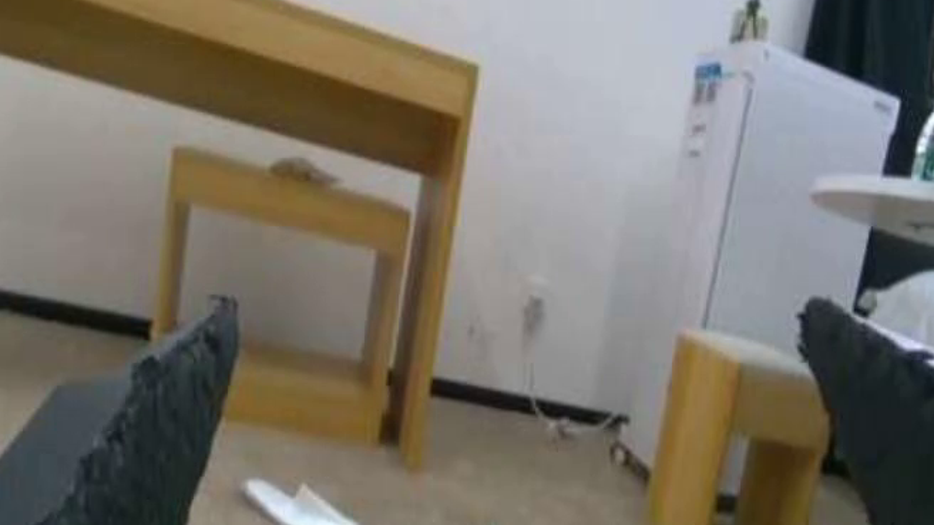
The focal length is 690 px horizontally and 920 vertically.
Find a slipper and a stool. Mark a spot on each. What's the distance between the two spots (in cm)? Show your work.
Slipper: pixel (303, 511), depth ≈ 130.9 cm
Stool: pixel (735, 387), depth ≈ 163.1 cm
Gap in the image plane ≈ 96.0 cm
Depth gap = 163.1 − 130.9 = 32.2 cm
Straight-line distance = √(gap in the image plane² + depth gap²) = √(96.0² + 32.2²) = 101.3 cm
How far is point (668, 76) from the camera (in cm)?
243.6
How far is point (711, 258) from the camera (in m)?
1.904
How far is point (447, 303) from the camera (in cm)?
233.1
